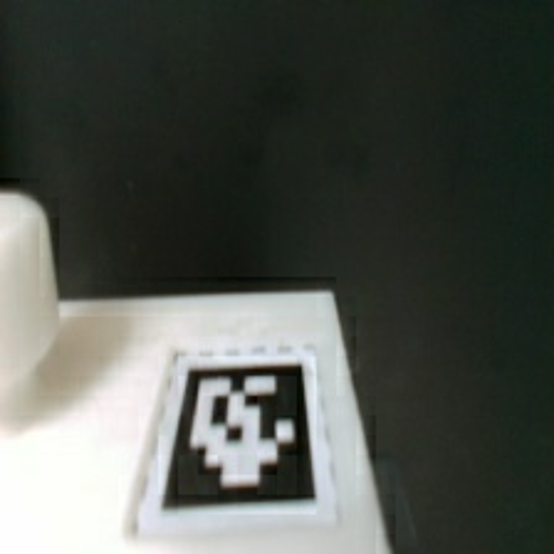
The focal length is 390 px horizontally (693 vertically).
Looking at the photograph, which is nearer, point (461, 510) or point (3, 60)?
point (3, 60)

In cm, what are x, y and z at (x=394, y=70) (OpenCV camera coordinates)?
(3.5, -3.6, 12.3)

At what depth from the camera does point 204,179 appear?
0.420 ft

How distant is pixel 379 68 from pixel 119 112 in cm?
8.2

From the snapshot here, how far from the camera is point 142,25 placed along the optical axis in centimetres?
11.8

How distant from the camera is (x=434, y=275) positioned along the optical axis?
13.8cm

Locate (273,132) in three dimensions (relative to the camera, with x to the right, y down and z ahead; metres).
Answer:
(-0.002, -0.025, 0.125)

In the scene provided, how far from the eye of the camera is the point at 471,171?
13.0cm

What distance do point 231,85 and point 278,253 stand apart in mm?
35

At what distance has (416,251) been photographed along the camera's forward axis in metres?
0.136

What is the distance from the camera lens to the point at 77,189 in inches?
5.02

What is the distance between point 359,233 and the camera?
0.134 meters

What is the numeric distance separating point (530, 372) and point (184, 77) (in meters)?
0.138

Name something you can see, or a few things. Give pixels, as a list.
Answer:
- blurred tag (241, 426)

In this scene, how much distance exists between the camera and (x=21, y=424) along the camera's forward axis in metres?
0.079

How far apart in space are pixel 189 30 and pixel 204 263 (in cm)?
4.2

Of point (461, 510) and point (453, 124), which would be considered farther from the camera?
point (461, 510)
